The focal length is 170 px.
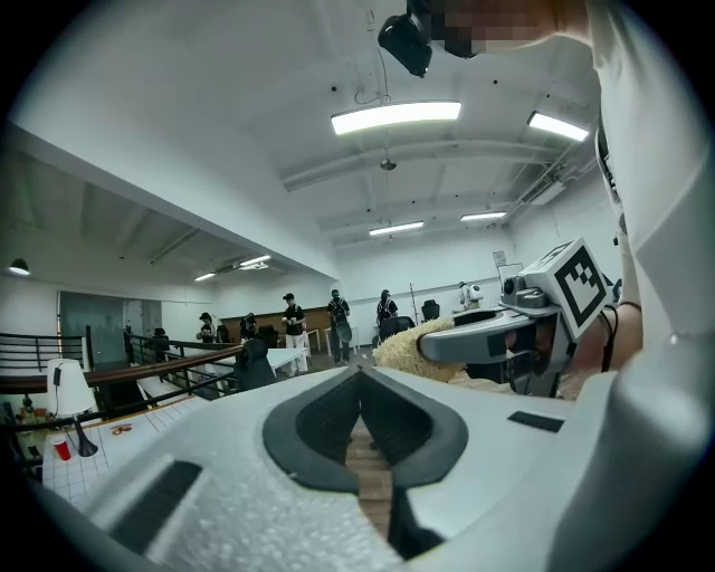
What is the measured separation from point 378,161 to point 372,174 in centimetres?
40.4

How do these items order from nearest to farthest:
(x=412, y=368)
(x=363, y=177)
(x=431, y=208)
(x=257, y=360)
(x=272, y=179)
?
(x=412, y=368) < (x=257, y=360) < (x=272, y=179) < (x=363, y=177) < (x=431, y=208)

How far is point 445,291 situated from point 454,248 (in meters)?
1.35

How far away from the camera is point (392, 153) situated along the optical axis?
2.27 metres

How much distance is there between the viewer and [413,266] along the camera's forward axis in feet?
16.08

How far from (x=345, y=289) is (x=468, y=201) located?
4.18m

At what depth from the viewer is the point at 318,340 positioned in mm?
5166

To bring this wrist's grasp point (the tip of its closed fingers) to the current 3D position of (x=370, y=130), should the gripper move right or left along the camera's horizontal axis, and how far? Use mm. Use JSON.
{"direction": "right", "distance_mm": 165}

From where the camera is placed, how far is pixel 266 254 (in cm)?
221.7

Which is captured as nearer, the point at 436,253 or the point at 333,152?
the point at 333,152

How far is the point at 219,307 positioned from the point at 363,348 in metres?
5.81

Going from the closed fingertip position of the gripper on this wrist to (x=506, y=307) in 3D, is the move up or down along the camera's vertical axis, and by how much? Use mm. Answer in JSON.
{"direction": "up", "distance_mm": 27}

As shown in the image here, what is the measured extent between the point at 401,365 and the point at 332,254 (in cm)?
477.1

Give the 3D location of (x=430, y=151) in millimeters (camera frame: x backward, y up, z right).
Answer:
(-2198, 2143, 1171)

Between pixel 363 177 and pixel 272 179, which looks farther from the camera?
pixel 363 177

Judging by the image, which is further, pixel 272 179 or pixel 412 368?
pixel 272 179

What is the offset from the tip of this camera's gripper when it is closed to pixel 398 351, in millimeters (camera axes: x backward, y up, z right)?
(-44, -12, 31)

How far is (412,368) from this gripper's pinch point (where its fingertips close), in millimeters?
65

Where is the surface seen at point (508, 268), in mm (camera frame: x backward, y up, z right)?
(-4340, 483, 4806)

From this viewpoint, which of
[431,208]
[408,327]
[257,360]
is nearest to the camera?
[257,360]

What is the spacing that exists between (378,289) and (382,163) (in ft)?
11.87

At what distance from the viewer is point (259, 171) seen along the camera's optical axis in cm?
187.5

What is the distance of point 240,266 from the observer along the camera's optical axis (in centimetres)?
429.1

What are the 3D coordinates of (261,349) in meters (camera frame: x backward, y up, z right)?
(-1.180, -0.515, -0.756)

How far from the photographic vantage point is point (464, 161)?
8.021 ft

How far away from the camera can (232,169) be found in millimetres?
1414

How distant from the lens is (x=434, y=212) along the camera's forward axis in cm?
377.9
